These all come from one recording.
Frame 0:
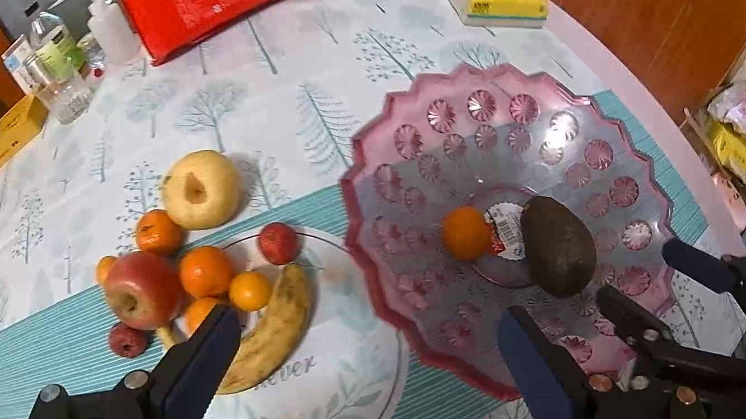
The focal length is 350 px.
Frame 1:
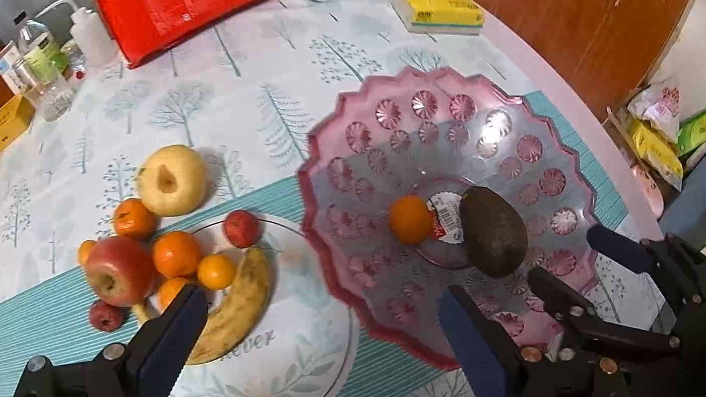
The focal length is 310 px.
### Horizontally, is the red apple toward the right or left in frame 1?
Left

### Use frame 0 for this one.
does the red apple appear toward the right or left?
Left

